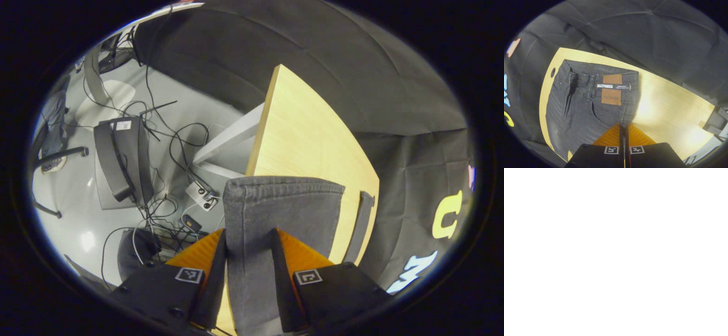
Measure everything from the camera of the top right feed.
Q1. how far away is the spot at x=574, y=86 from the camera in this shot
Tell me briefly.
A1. Roughly 0.201 meters from the viewpoint.

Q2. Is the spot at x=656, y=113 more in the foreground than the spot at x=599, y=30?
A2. yes

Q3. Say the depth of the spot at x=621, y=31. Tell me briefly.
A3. 0.391 meters, roughly.

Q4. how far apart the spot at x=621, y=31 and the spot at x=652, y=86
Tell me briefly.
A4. Approximately 0.429 meters.

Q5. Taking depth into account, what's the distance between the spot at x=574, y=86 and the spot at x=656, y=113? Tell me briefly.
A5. Just about 0.205 meters.

